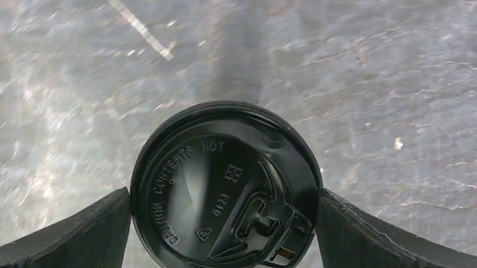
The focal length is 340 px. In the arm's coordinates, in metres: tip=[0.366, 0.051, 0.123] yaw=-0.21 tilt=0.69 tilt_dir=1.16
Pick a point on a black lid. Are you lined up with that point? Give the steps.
Black lid: at (225, 184)
Where the gripper would land if it went straight down: (221, 196)
Offset right in the image: about 0.000 m
Offset up in the image: about 0.007 m
Image right, in the arm's axes = (cos(yaw), sin(yaw)) = (cos(-0.21), sin(-0.21)) = (0.978, -0.208)
Image up, in the arm's axes = (-sin(yaw), cos(yaw)) = (0.208, 0.978)
Move = offset right * image right + offset up * image up = 0.000 * (0.978, -0.208) + 0.007 * (0.208, 0.978) = (0.001, 0.007) m
New position = tip + move = (0.366, 0.051) + (0.001, 0.007) = (0.367, 0.058) m
Length of the move = sqrt(0.001^2 + 0.007^2) = 0.007 m
Lined up (within 0.02 m)? 0.007 < 0.02, so yes
